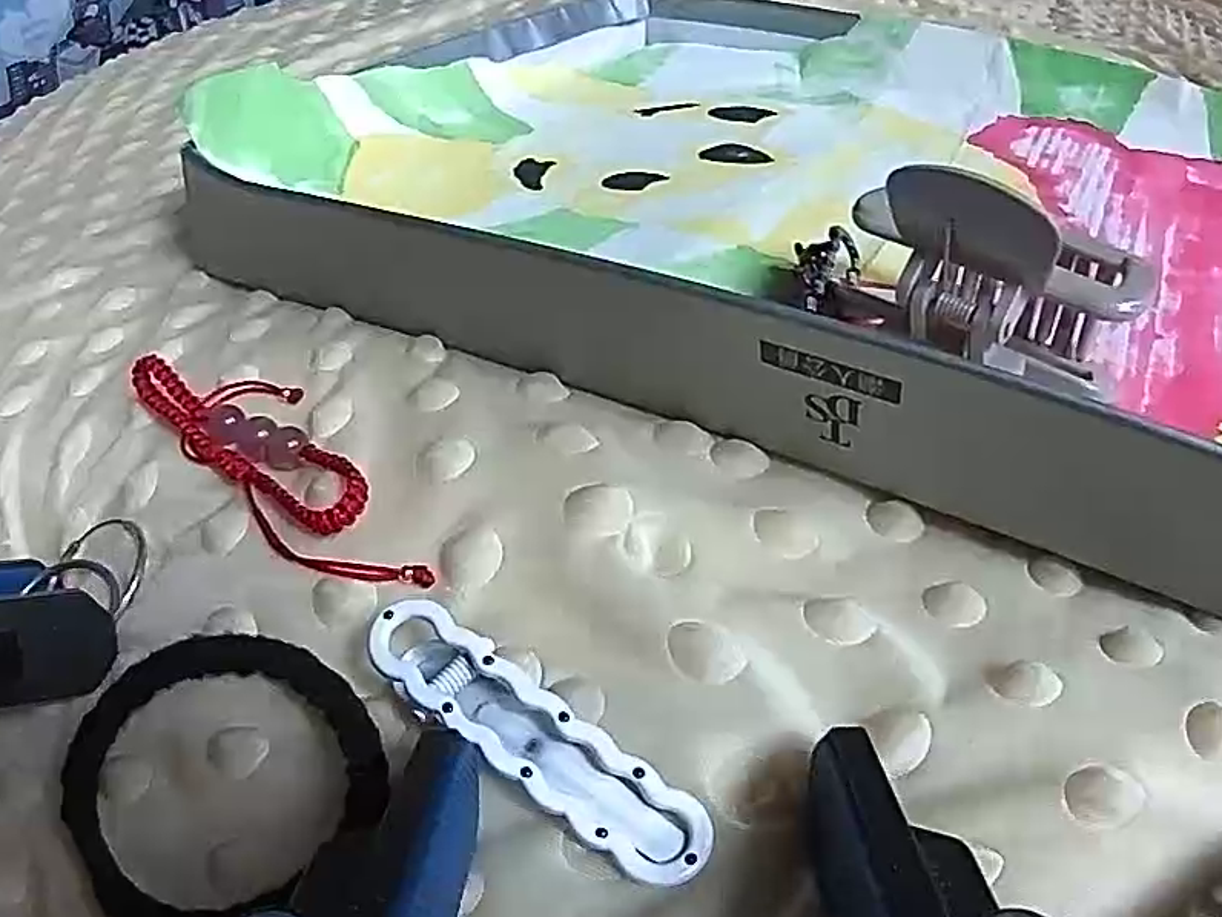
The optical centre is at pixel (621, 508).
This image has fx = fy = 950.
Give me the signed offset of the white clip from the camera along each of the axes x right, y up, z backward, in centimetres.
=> -1.2, -3.0, -12.1
